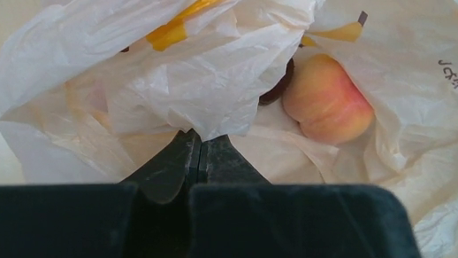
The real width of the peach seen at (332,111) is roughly 6 cm.
